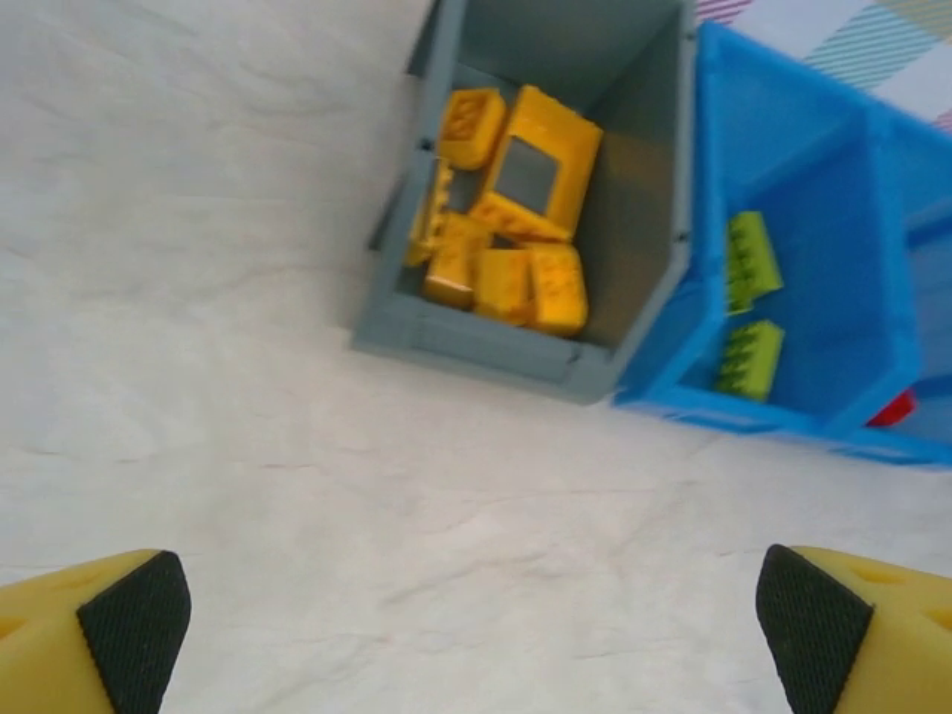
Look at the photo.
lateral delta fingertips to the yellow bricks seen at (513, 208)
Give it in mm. Right by 29 millimeters.
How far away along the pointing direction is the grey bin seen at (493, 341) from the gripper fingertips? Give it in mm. Approx. 222 millimeters.
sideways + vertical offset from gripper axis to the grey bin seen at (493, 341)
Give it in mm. Right by 14 millimeters, down by 58 millimeters.
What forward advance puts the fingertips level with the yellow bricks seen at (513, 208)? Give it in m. Approx. 0.31 meters.
